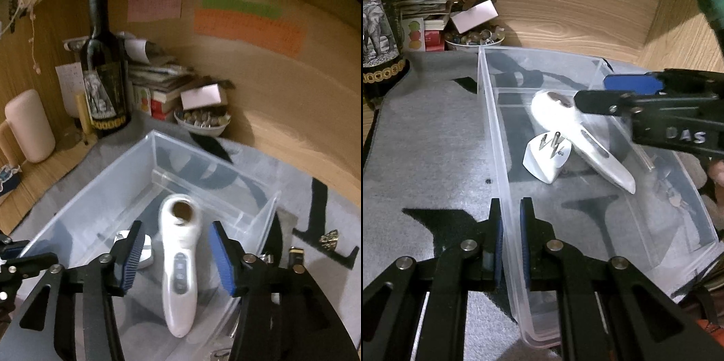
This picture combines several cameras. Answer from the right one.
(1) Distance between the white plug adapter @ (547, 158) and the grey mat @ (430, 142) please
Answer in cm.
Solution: 12.1
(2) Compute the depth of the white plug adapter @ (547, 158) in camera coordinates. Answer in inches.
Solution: 7.1
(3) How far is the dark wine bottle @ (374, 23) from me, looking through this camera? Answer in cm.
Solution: 15.8
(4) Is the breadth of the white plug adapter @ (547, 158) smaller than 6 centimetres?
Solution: yes
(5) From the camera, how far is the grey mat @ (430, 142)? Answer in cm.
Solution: 21.1
